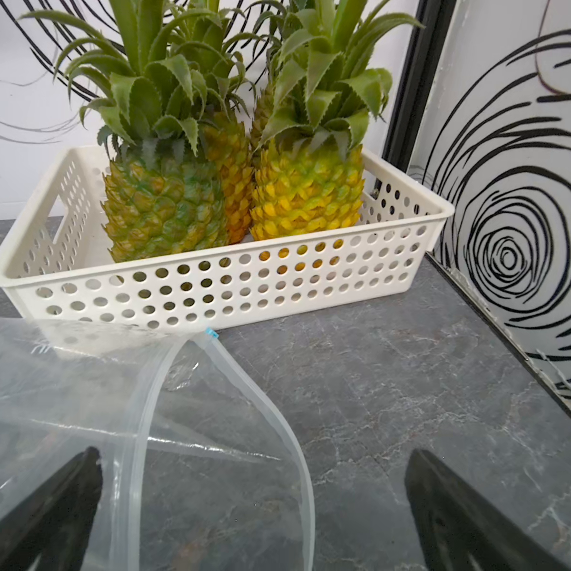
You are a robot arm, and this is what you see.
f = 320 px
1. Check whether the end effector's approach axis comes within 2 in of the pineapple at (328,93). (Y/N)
N
